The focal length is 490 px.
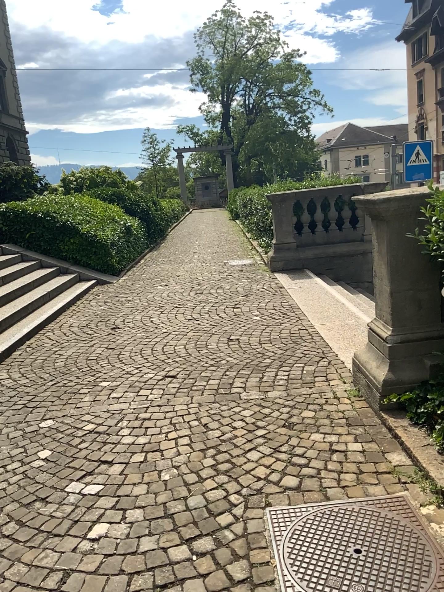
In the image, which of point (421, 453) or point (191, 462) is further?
point (191, 462)

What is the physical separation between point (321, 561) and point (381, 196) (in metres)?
2.11

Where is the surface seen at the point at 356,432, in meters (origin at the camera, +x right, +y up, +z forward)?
(0.83, -0.88, 3.02)

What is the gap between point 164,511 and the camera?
2418 mm

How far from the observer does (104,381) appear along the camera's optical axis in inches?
169

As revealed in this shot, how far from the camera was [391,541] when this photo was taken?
2.08 meters

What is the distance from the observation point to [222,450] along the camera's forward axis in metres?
2.94

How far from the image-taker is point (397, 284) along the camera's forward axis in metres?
3.20

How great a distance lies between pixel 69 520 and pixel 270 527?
3.27 feet

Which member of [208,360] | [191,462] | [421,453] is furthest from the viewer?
[208,360]

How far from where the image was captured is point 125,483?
106 inches

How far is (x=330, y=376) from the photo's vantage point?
396cm

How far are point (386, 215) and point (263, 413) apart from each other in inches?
61.1

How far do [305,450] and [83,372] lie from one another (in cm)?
253

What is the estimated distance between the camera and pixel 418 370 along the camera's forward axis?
322cm

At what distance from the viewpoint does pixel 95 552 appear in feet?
7.11

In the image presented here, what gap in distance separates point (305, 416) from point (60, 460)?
1.59 meters

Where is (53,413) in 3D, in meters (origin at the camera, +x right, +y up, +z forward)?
(-1.27, -0.94, 3.73)

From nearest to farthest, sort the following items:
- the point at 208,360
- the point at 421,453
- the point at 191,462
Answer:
the point at 421,453 → the point at 191,462 → the point at 208,360

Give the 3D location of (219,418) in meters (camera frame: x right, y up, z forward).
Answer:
(-0.01, -0.88, 3.37)

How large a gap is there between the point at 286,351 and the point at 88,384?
1.81m
